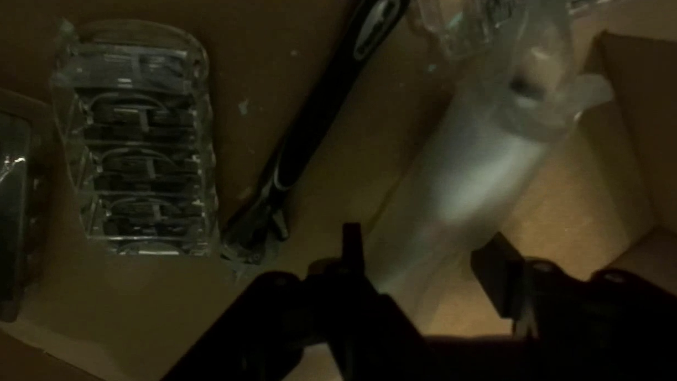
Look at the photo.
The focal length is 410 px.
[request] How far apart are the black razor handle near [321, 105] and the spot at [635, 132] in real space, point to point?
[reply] Approx. 12.7 cm
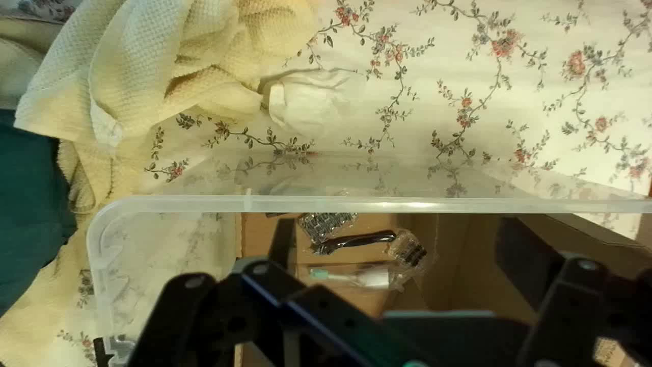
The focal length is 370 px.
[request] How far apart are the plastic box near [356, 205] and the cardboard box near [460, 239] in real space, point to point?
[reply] Approx. 39.6 cm
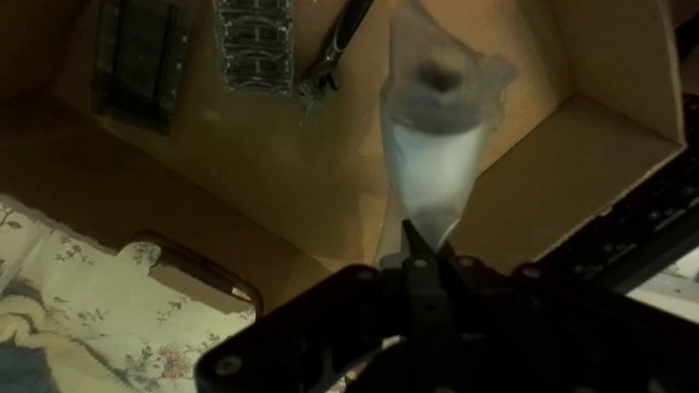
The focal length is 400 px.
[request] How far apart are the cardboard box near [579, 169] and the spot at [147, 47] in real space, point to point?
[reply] Approx. 27.2 cm
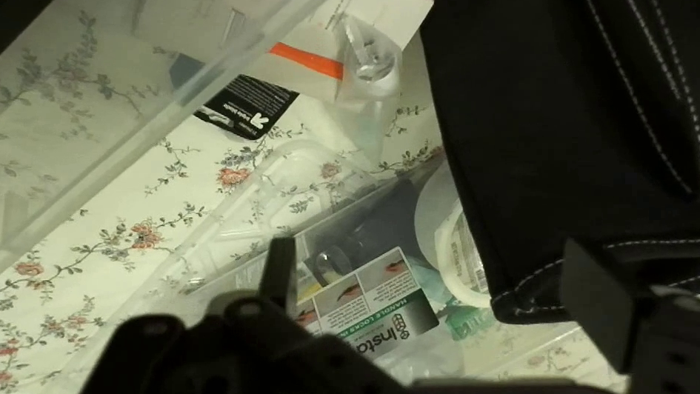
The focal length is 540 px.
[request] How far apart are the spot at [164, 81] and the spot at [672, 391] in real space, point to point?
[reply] Approx. 44.1 cm
